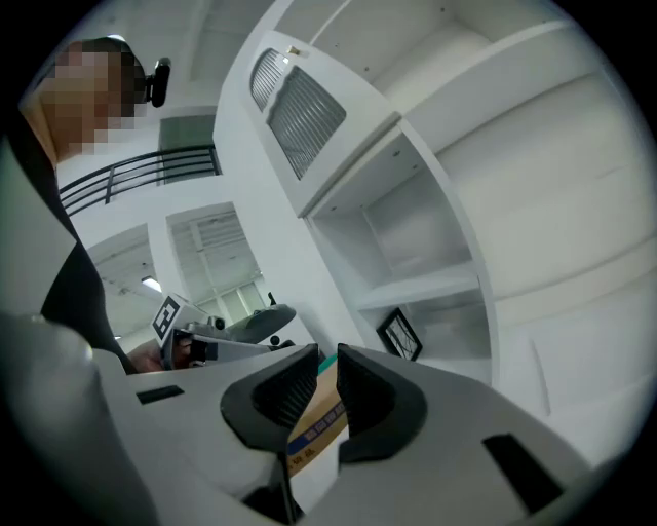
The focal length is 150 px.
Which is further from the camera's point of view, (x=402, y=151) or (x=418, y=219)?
(x=418, y=219)

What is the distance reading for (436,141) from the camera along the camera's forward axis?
244 mm

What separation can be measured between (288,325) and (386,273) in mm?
635

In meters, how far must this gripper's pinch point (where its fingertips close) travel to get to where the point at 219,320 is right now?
0.20

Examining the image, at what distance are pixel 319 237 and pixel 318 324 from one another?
2.608 ft

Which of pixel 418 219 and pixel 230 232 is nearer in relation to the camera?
pixel 418 219

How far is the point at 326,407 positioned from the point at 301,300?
704 mm

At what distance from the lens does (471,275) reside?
0.18 meters

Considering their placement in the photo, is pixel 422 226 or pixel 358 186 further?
pixel 422 226

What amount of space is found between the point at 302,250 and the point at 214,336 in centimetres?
70.7

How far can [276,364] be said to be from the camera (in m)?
0.08

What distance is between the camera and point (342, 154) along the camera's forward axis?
0.23m

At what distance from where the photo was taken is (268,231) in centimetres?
110.6

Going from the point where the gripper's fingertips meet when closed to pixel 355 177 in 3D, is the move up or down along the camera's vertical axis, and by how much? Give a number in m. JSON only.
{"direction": "up", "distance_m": 0.219}

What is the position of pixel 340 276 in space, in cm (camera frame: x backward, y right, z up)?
(-37.6, 3.1, -2.5)

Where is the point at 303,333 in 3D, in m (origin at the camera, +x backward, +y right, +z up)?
(-0.898, -0.148, -0.407)

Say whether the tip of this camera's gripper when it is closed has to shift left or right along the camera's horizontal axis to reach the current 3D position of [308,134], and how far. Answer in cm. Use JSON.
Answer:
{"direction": "left", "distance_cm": 3.4}

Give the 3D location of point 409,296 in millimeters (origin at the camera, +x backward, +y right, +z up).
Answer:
(-256, 145, -53)

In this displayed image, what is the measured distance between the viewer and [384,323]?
395mm

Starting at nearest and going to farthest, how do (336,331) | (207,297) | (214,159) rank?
1. (336,331)
2. (214,159)
3. (207,297)

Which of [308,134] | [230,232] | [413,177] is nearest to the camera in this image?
[308,134]

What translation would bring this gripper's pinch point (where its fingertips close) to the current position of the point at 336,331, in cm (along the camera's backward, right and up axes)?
(-80.1, 5.9, -34.2)

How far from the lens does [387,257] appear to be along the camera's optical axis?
0.51 metres

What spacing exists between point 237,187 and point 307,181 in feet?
4.82

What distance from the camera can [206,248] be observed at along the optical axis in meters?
2.33

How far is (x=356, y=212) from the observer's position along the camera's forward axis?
477mm

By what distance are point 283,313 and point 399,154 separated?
88.1cm
